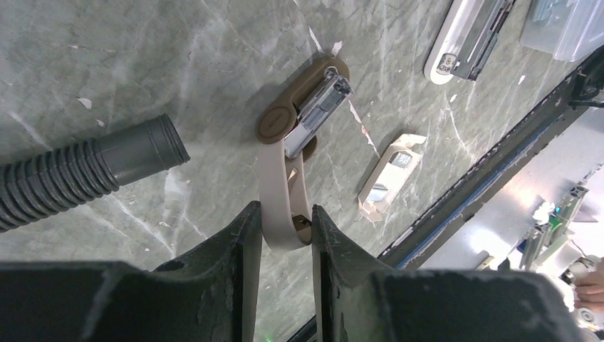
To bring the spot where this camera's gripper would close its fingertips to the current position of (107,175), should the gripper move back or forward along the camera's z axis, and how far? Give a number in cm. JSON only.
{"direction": "back", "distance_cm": 2.3}

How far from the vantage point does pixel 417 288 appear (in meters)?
0.033

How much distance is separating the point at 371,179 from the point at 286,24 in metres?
0.150

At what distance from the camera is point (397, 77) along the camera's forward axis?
21.6 centimetres

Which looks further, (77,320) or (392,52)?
(392,52)

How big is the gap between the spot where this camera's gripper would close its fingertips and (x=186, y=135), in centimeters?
6.6

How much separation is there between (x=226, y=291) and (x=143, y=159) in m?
0.085

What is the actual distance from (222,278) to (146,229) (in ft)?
0.437

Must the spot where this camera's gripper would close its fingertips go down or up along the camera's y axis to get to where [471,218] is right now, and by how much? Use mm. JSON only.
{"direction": "down", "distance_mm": 51}

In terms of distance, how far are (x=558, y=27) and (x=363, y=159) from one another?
0.182 metres

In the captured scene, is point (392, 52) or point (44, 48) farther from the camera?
point (392, 52)

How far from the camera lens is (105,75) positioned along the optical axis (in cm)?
12.6

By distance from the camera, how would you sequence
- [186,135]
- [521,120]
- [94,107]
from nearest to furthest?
[94,107] → [186,135] → [521,120]

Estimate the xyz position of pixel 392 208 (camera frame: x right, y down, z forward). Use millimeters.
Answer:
(94, 37, 319)

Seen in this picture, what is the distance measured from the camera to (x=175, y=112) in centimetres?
15.0

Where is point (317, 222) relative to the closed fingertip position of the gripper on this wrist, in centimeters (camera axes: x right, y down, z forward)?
(1.2, 0.1, -3.5)

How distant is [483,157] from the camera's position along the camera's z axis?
36.7 cm

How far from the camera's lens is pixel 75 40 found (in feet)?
0.379

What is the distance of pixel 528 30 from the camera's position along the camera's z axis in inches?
10.14

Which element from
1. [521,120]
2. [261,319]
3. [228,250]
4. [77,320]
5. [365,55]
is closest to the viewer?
[77,320]

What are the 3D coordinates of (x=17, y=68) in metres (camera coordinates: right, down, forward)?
(-0.104, -0.038, 0.111)

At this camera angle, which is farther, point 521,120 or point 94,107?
point 521,120

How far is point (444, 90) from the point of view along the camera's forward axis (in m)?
0.254

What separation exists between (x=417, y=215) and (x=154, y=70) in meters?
0.317

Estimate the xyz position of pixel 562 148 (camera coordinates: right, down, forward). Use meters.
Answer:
(0.435, -0.041, 0.506)

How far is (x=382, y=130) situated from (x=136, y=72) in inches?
6.83

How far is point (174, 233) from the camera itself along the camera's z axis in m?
0.190
